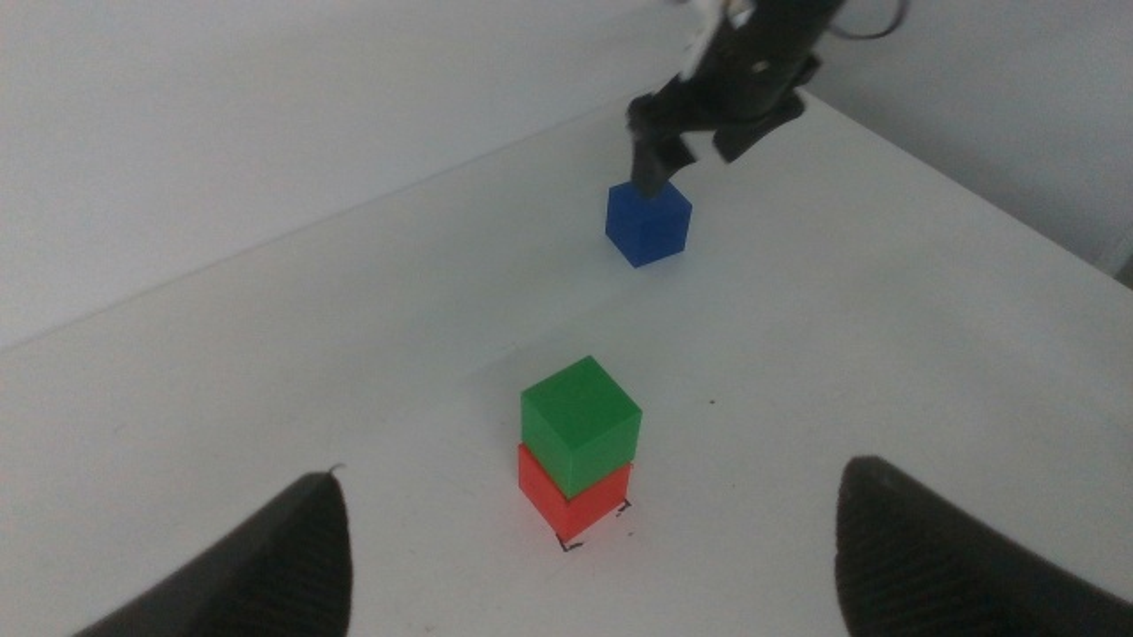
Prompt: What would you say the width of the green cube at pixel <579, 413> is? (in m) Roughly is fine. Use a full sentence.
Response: The breadth of the green cube at pixel <579, 413> is about 0.06 m.

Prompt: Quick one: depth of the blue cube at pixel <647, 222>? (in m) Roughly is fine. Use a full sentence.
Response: From the lens, the blue cube at pixel <647, 222> is about 0.63 m away.

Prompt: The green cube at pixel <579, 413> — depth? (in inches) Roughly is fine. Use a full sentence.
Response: Along the camera's viewing axis, the green cube at pixel <579, 413> is 18 in out.

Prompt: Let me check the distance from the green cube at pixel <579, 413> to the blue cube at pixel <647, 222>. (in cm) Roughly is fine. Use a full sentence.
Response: The 3D distance between the green cube at pixel <579, 413> and the blue cube at pixel <647, 222> comes to 23 cm.

